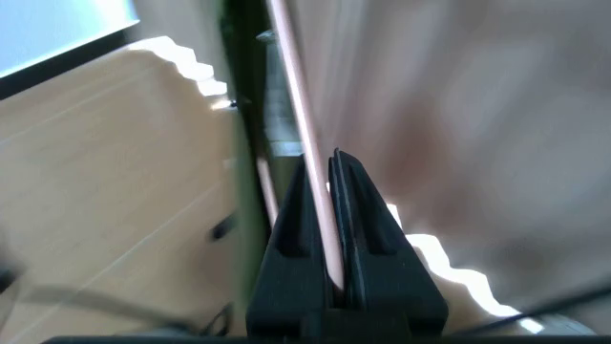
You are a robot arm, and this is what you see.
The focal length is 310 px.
> Need to know the nearer one: the surface at <465, 110> or the surface at <162, 107>.
The surface at <465, 110>
> Need to know the nearer one: the surface at <488, 141> or the surface at <52, 259>.
The surface at <488, 141>
> Need to know the nearer one: the surface at <142, 269> or the surface at <104, 126>.
The surface at <142, 269>
> What is the distance between the camera and the surface at <582, 96>, in inches?
21.2 inches
